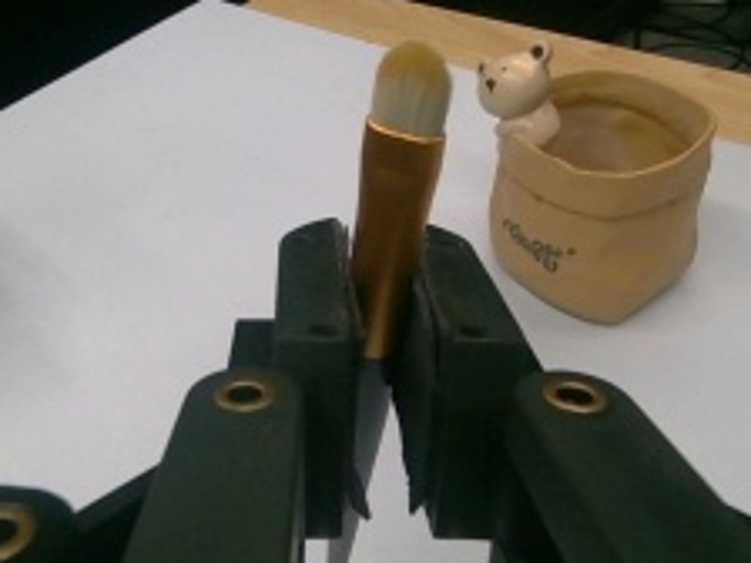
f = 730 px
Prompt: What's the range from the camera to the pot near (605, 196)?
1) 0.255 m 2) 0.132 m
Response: 1

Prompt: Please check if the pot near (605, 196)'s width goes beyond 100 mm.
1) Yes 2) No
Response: 2

